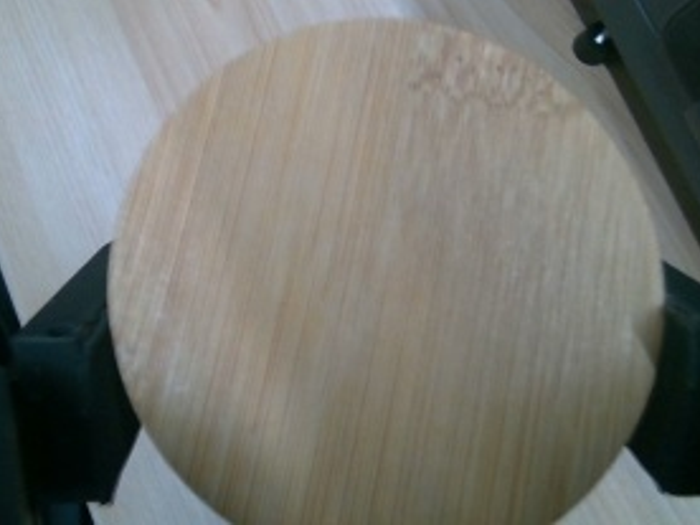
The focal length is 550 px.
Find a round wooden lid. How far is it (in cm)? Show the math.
Position in the image: (384, 270)
Edges: (110, 272), (660, 272)
Span in pixels = 660 - 110 = 550 px
Real span ~ 6.5 cm
Depth = focal length * real span / span in pixels = 550 * 6.5 / 550 = 6.5 cm
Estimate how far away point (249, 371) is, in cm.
6.4
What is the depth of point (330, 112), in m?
0.068
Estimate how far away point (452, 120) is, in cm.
6.7
